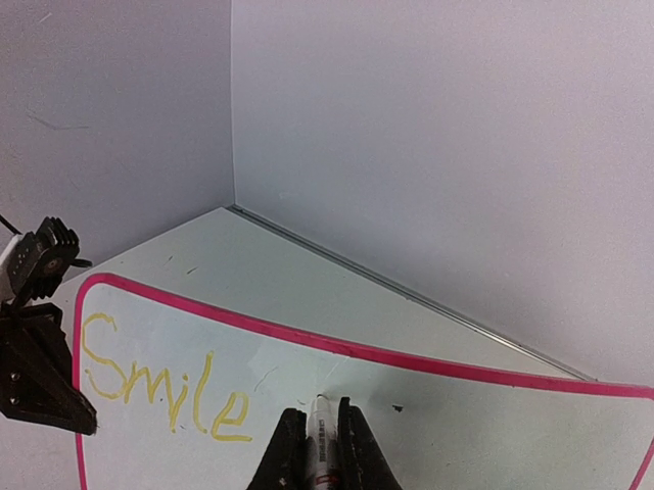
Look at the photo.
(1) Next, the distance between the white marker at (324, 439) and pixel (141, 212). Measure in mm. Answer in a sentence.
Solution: They're about 710 mm apart.
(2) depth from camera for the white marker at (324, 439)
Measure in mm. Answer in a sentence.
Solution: It's 75 mm away.
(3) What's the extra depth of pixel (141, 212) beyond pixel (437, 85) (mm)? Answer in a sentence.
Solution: It's 226 mm farther away.
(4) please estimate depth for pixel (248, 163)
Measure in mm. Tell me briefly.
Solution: Roughly 786 mm.
